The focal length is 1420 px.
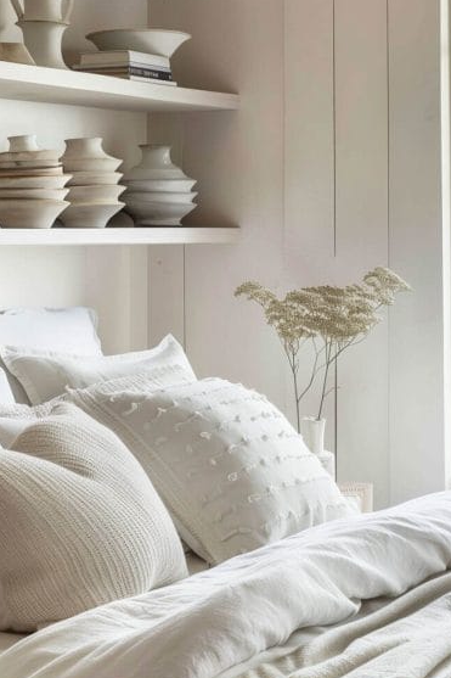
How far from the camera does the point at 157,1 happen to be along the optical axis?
4.73 m

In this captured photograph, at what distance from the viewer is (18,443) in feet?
9.10

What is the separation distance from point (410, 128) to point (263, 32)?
596 millimetres

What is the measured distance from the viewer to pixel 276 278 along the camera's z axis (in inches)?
182

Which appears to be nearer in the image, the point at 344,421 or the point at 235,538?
the point at 235,538

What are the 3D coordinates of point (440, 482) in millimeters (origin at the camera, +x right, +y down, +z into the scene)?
(664, 442, 4421)

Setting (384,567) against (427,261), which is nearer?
(384,567)

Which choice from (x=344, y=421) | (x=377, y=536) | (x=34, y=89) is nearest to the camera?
(x=377, y=536)

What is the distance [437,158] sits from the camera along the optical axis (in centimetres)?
436

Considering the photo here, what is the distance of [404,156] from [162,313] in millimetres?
982

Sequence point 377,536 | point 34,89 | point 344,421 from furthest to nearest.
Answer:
1. point 344,421
2. point 34,89
3. point 377,536

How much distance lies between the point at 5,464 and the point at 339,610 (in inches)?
25.9

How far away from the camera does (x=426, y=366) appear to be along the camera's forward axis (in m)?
4.42

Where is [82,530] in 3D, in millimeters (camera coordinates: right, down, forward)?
(-259, 344, 2582)

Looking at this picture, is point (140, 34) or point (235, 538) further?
point (140, 34)

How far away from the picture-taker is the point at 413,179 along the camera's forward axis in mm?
4394

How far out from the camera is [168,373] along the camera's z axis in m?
3.59

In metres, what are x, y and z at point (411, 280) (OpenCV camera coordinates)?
(0.58, -0.18, 4.41)

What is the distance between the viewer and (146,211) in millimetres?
4339

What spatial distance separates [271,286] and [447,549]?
1.96 meters

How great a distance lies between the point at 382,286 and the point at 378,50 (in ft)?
2.56

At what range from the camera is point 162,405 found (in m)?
3.17

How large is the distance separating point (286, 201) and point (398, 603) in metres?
2.25
